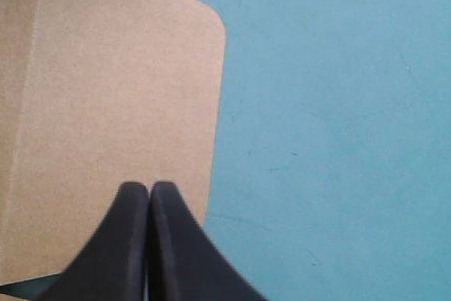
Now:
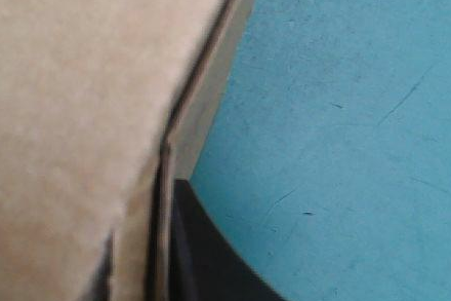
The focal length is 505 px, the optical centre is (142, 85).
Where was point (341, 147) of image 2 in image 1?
out of view
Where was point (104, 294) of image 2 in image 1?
on the gripper
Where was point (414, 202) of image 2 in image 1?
out of view
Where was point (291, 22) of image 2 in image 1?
out of view
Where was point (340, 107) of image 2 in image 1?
out of view
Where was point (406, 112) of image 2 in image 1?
out of view
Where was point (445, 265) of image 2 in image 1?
out of view
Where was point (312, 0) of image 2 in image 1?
out of view
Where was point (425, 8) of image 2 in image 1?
out of view
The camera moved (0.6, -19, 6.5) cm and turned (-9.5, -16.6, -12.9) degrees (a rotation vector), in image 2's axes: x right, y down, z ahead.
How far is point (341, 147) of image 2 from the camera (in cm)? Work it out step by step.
Match in image 1: out of view, so can't triangulate
Estimated depth ~ 25.4 cm
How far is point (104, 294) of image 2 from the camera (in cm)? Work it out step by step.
Match in image 1: it moves with the camera, so can't triangulate
Estimated depth ~ 7.2 cm
